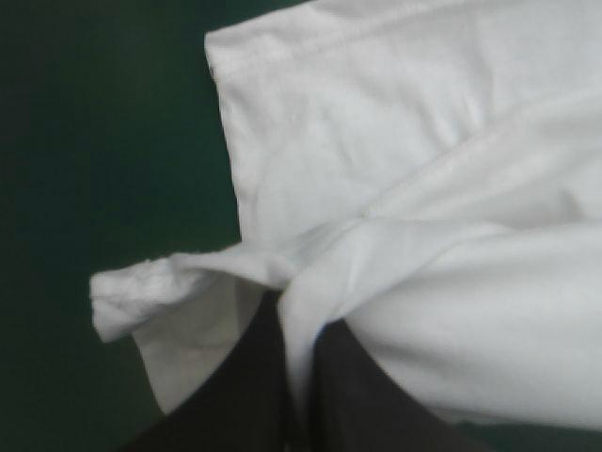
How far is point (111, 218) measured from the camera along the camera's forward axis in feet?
0.761

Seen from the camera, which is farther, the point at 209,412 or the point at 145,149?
the point at 145,149

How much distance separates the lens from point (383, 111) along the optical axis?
211 mm

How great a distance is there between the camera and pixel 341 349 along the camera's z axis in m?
0.087

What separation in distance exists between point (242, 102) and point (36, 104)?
110mm

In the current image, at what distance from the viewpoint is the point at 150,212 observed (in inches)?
9.00

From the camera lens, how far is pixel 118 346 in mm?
229

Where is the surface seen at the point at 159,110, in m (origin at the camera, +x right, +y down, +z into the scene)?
(-0.068, -0.045, 0.229)

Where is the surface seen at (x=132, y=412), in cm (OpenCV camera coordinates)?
(-8.0, 10.2, 22.8)

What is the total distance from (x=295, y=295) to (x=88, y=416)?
18.5cm

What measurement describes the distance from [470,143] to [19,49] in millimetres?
229

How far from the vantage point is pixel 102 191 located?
0.233 meters

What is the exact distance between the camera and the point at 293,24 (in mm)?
219

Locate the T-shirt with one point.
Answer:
(395, 236)

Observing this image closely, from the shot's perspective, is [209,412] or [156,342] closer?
[209,412]

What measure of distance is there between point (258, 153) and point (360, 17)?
0.078 meters

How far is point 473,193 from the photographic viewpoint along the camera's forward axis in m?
0.198
